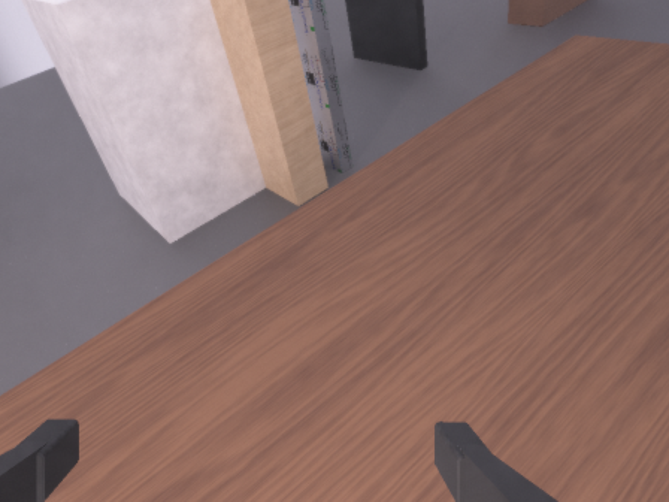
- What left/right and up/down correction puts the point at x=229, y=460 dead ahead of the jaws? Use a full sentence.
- Lining the jaws up with the point at x=229, y=460 requires a translation of 38 mm to the left and 123 mm down.
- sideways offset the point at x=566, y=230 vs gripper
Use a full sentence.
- The off-center distance of the point at x=566, y=230 from the gripper centerline is 277 mm to the right.
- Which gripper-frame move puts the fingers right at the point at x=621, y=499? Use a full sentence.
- The fingertips will meet the point at x=621, y=499 after a gripper-frame move of 206 mm to the right, 109 mm down and 160 mm forward.
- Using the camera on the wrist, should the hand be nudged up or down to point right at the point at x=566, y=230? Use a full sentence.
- To line up on the point at x=566, y=230, the camera view shows the gripper should go up.
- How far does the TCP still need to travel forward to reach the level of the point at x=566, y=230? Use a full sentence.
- In the pointing direction, the distance still to close between the jaws and the point at x=566, y=230 is 351 mm.
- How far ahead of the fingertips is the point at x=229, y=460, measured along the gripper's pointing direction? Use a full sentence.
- The remaining forward travel before the fingers are even with the point at x=229, y=460 is 234 mm.
